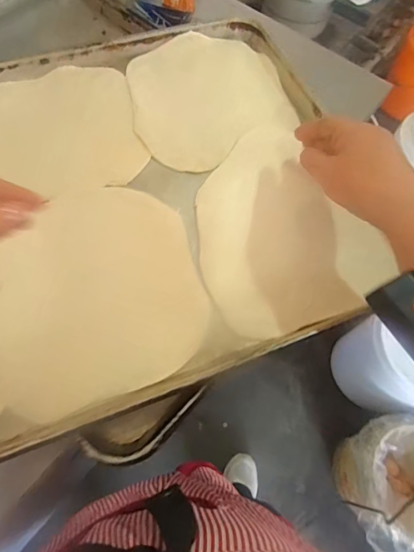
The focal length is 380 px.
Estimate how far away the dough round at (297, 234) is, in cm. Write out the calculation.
Opposite edges: (229, 154), (363, 306)
True size ≈ 20.1 cm
Size in the image = √((363 - 229)² + (306 - 154)²) = 203 px
Distance = focal length × true size / size in the image = 380 × 20.1 / 203 = 37.6 cm
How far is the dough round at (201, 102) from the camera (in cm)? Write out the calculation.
Opposite edges: (135, 132), (272, 62)
True size ≈ 18.2 cm
Size in the image = √((272 - 135)² + (132 - 62)²) = 154 px
Distance = focal length × true size / size in the image = 380 × 18.2 / 154 = 44.9 cm
